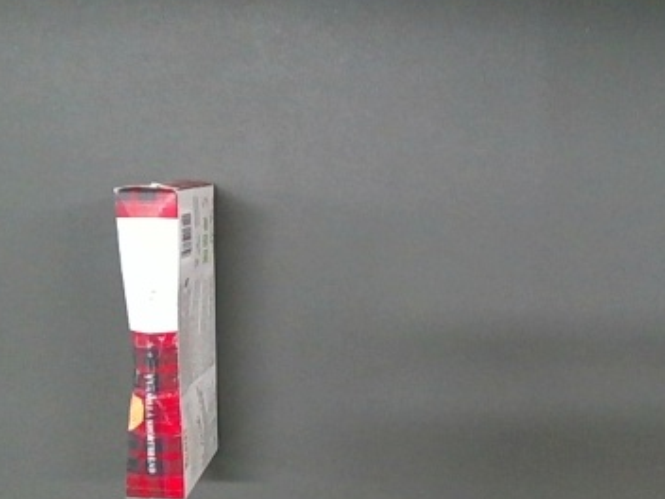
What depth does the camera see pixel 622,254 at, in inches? Looks like 20.7 inches.
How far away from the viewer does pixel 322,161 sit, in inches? 21.1 inches, roughly.
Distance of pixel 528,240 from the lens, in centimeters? Maybe 53.1 centimeters.
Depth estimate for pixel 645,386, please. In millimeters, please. I'd estimate 535 millimeters.
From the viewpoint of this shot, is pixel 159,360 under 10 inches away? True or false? false
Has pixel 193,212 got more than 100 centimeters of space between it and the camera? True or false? false
